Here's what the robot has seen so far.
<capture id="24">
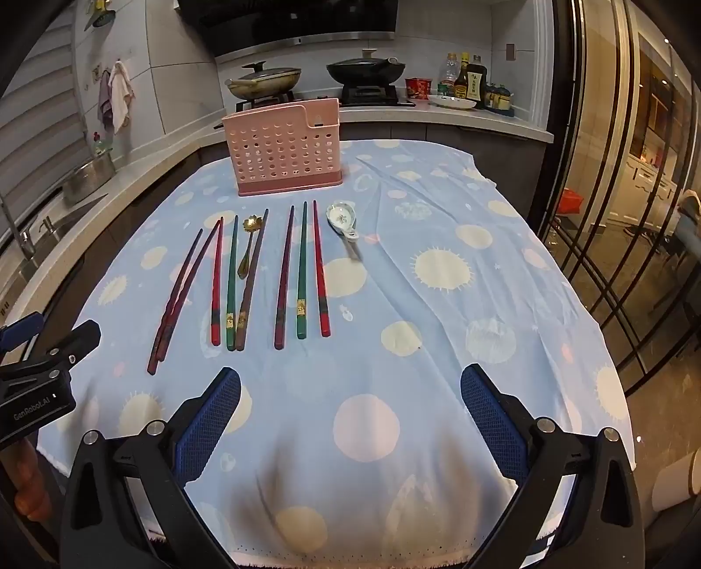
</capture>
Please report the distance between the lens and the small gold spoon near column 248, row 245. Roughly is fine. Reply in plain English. The distance between the lens and the small gold spoon near column 248, row 245 is 0.32 meters.
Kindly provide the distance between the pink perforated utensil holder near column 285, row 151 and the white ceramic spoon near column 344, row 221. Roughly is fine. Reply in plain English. The Euclidean distance from the pink perforated utensil holder near column 285, row 151 to the white ceramic spoon near column 344, row 221 measures 0.16 meters.
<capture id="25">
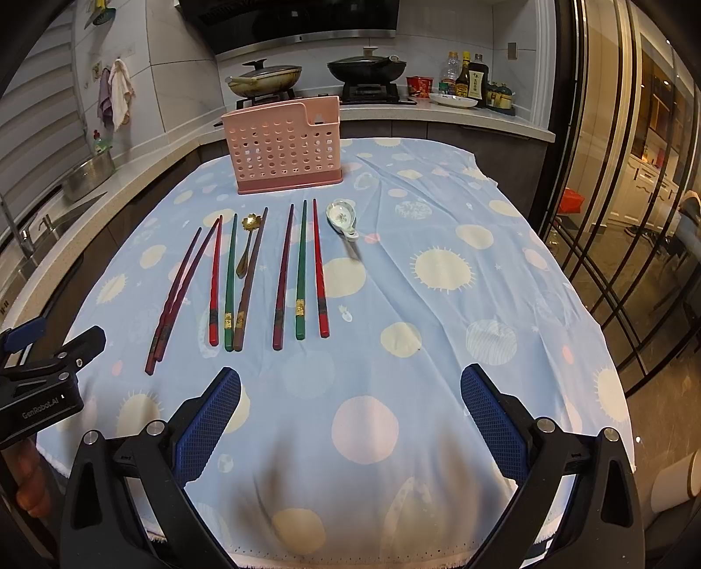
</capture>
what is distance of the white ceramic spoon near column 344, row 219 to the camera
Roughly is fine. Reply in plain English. The white ceramic spoon near column 344, row 219 lies at roughly 0.33 meters from the camera.
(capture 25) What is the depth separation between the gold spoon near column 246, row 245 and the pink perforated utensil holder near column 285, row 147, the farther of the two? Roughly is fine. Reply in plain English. With the gold spoon near column 246, row 245 set to zero depth, the pink perforated utensil holder near column 285, row 147 sits at 0.05 meters.
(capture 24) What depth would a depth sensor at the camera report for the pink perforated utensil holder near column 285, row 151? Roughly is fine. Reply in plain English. The z-distance from the camera to the pink perforated utensil holder near column 285, row 151 is 0.37 meters.
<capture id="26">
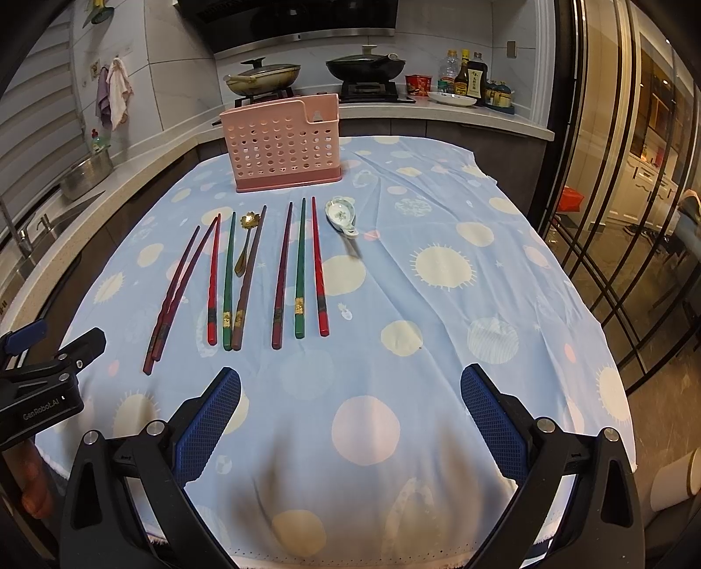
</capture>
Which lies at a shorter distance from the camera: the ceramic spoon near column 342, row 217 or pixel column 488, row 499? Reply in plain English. Out of the ceramic spoon near column 342, row 217 and pixel column 488, row 499, closest to the camera is pixel column 488, row 499.
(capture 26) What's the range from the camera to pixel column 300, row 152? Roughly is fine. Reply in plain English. From the lens, pixel column 300, row 152 is about 0.38 meters away.
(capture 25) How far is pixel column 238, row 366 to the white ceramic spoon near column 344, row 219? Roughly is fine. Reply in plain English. Going straight from pixel column 238, row 366 to the white ceramic spoon near column 344, row 219 covers 0.22 meters.
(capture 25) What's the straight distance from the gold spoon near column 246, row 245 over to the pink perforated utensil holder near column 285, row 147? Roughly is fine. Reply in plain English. The direct distance between the gold spoon near column 246, row 245 and the pink perforated utensil holder near column 285, row 147 works out to 0.18 meters.
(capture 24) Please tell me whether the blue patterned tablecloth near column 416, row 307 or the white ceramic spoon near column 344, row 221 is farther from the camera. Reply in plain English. Given the blue patterned tablecloth near column 416, row 307 and the white ceramic spoon near column 344, row 221, the farther one from the lens is the white ceramic spoon.
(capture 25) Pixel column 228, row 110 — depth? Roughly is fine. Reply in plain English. The range from the camera to pixel column 228, row 110 is 1.10 meters.
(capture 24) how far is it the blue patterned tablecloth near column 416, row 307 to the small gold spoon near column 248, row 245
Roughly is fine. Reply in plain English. The real-world distance between the blue patterned tablecloth near column 416, row 307 and the small gold spoon near column 248, row 245 is approximately 0.21 meters.
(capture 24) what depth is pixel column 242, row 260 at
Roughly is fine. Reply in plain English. The depth of pixel column 242, row 260 is 0.30 meters.
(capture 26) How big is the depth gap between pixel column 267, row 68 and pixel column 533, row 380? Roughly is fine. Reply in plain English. Seen from the camera, pixel column 267, row 68 lies further off than pixel column 533, row 380 by about 0.58 meters.
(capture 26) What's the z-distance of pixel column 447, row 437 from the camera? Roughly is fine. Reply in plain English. The distance between the lens and pixel column 447, row 437 is 0.16 meters.
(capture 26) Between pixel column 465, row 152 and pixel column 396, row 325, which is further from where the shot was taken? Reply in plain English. Looking at pixel column 396, row 325 and pixel column 465, row 152, the one further back is pixel column 465, row 152.
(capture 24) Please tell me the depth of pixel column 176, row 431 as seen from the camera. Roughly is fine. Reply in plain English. The depth of pixel column 176, row 431 is 0.06 meters.
